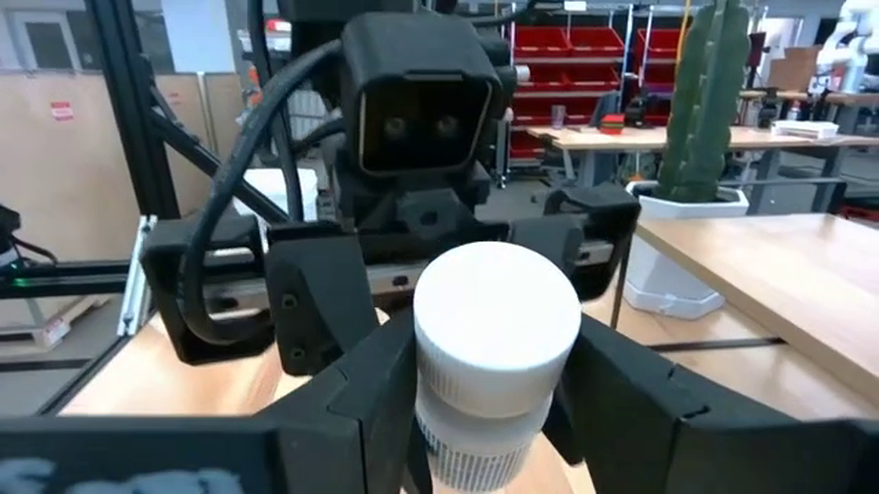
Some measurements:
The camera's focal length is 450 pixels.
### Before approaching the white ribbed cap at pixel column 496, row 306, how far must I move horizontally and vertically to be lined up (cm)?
0.1 cm right / 1.4 cm up

